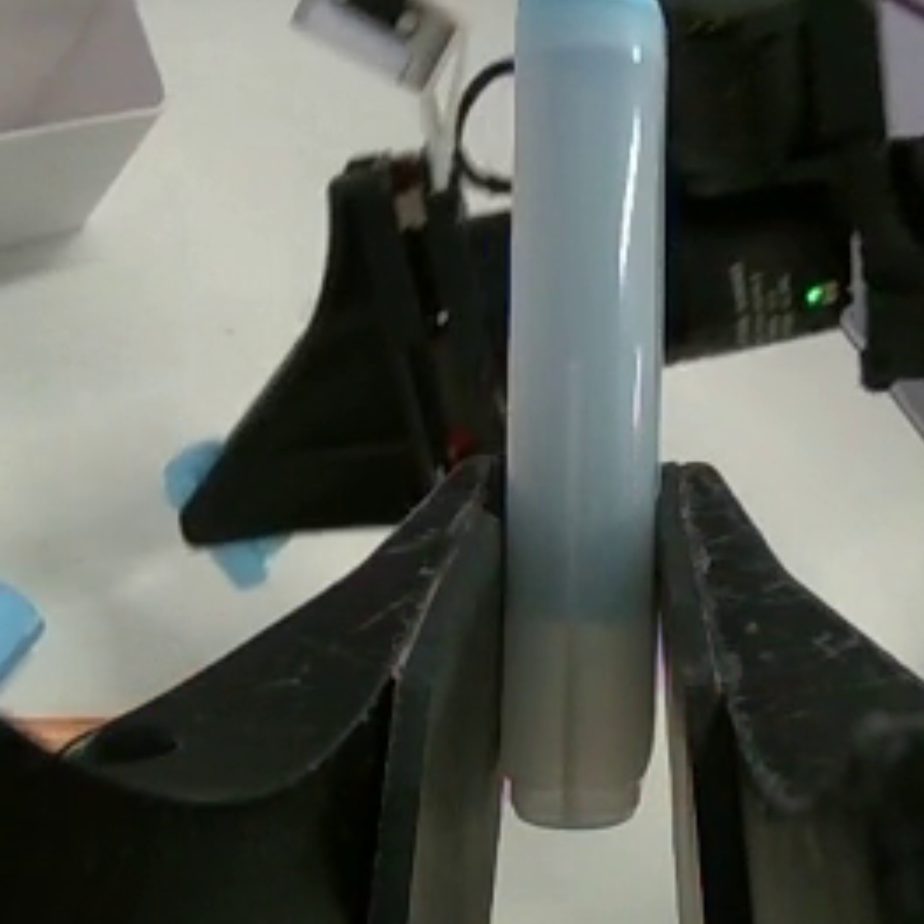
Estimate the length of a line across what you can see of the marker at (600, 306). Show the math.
Real size ≈ 1.4 cm
Opposite edges: (512, 305), (659, 308)
Apparent size = √((659 − 512)² + (308 − 305)²) = 147 px
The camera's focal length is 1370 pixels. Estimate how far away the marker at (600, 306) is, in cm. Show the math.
Distance from the camera = focal length × real size ÷ apparent size = 1370 × 1.4 ÷ 147 = 13.0 cm
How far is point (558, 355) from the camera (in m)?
0.127
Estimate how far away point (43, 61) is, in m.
0.492
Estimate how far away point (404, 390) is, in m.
0.377
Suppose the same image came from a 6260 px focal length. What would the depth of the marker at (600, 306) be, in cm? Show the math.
Distance from the camera = focal length × real size ÷ apparent size = 6260 × 1.4 ÷ 147 = 59.6 cm
